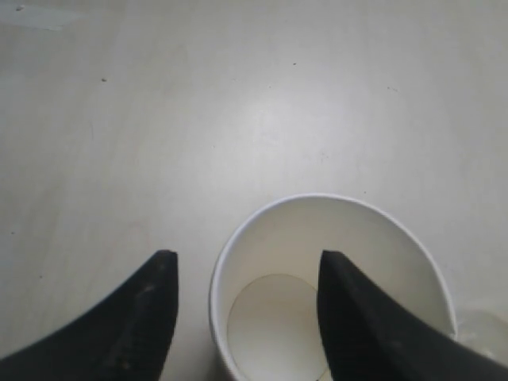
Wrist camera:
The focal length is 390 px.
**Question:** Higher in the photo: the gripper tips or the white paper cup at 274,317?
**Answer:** the gripper tips

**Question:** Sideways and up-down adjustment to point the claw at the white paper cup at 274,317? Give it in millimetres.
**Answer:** right: 12 millimeters, down: 61 millimeters

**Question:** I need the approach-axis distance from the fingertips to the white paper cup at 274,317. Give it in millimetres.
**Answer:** 53 millimeters

